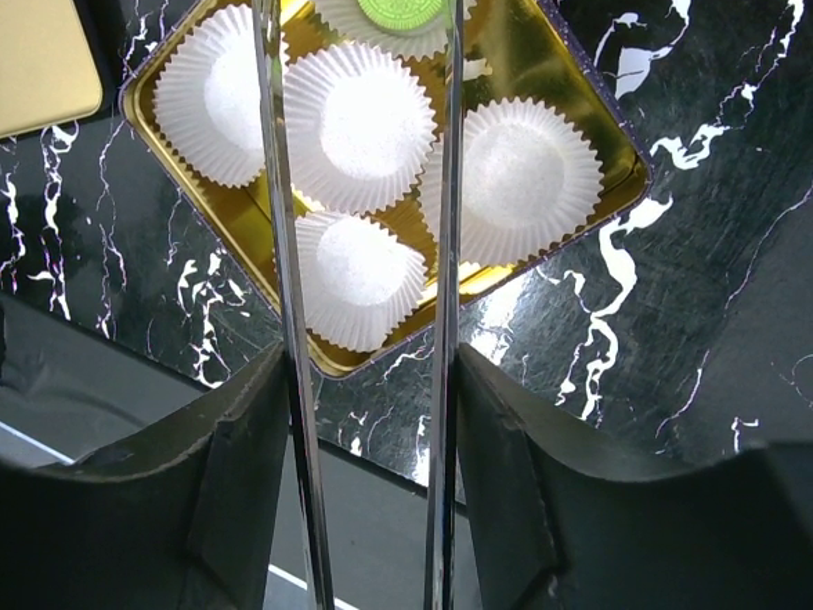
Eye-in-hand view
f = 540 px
Question: What is the current distance between the fingertips and the tray seen at (510,29) (m)?
Answer: 0.143 m

